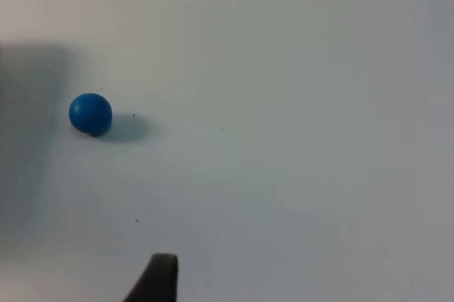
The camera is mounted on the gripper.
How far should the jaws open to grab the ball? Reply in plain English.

Probably around 1.7 inches.

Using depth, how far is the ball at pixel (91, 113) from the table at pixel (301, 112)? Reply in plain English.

Estimated: 8.9 inches.

